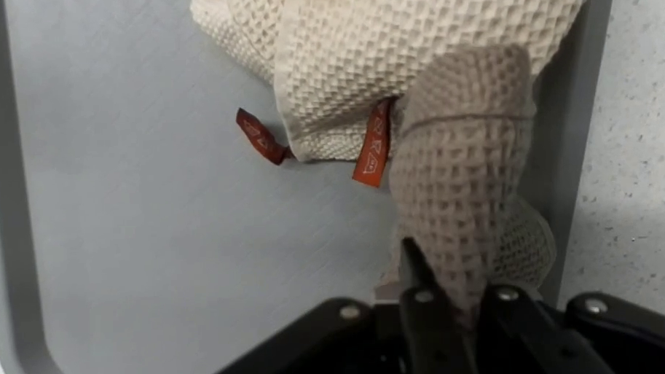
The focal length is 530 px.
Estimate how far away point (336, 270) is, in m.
0.292
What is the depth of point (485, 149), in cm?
13.4
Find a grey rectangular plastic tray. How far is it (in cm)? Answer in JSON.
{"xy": [167, 244], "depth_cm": 29.4}
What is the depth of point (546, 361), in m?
0.096
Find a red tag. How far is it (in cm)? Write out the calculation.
Pixel: (274, 151)
Edges: (236, 115), (283, 159)
Size in pixels = √((283 − 236)² + (159 − 115)²) = 64 px
Real size ≈ 3.2 cm
Distance from the camera = focal length × real size / size in pixels = 530 × 3.2 / 64 = 26.5 cm
